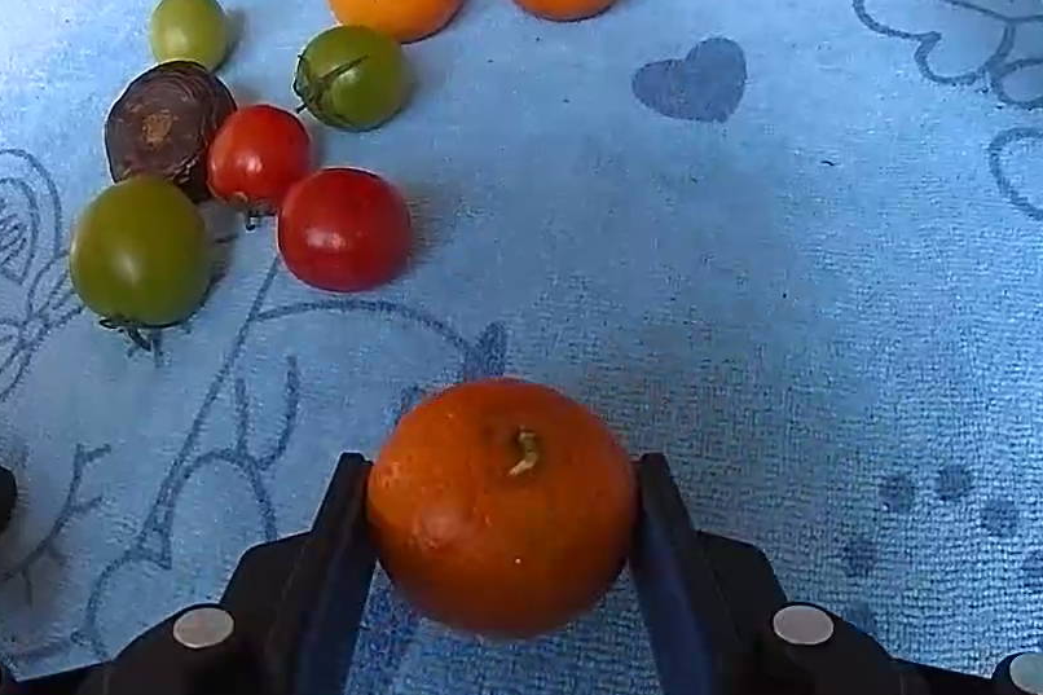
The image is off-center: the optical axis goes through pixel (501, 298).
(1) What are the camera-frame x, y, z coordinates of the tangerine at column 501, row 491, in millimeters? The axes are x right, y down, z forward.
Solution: [1, 27, 99]
